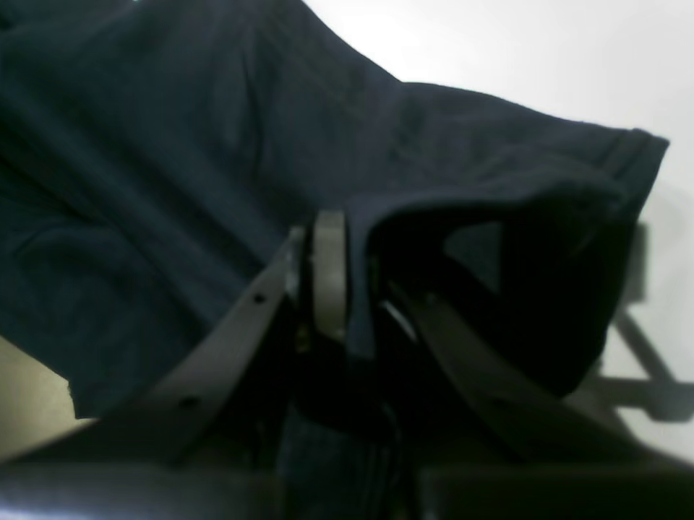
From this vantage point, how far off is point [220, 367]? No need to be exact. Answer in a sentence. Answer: The camera sees point [220, 367] at a depth of 6cm.
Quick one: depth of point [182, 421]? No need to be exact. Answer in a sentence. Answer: By my estimate, point [182, 421] is 5cm from the camera.
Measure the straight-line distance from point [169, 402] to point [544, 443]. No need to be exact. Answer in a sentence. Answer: Measured in 3D, the distance from point [169, 402] to point [544, 443] is 5cm.
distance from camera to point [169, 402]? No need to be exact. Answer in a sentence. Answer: Point [169, 402] has a depth from the camera of 6cm.
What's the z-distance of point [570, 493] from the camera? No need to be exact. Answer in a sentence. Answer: Point [570, 493] lies at roughly 4cm from the camera.
